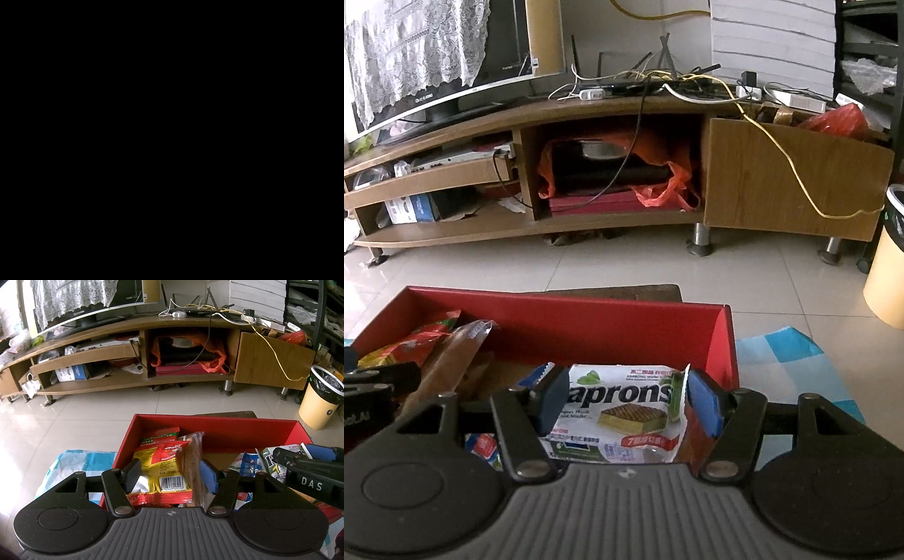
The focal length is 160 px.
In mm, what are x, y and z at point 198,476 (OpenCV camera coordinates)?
(30, 57, 172)

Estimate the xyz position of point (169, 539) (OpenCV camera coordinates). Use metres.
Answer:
(-0.001, 0.038, 0.044)

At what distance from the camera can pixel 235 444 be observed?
248 millimetres

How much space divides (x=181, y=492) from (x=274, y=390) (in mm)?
986

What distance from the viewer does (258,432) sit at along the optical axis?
0.23m

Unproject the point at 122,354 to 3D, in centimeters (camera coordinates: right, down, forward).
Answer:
(-19.5, -28.4, 57.0)

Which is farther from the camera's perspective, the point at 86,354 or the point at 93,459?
the point at 86,354

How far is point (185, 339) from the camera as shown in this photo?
640 millimetres

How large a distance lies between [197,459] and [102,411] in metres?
0.68

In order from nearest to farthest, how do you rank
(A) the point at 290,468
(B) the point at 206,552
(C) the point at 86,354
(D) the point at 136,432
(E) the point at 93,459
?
1. (B) the point at 206,552
2. (A) the point at 290,468
3. (D) the point at 136,432
4. (E) the point at 93,459
5. (C) the point at 86,354

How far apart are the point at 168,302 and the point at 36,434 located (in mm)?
1056

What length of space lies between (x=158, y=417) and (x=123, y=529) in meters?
0.19

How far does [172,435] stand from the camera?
0.746 feet

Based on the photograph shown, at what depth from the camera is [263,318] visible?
0.60 metres

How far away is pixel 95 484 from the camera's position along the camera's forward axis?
0.09 m

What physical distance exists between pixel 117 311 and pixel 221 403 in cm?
81.2

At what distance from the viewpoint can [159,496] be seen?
0.445 feet

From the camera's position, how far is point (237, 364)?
60.3cm

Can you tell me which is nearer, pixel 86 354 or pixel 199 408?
pixel 86 354

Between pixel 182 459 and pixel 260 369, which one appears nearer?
pixel 182 459

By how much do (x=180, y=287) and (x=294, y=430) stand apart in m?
0.93

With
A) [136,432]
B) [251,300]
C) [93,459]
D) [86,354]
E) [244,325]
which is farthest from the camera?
[251,300]

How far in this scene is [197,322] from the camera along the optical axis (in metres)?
0.52
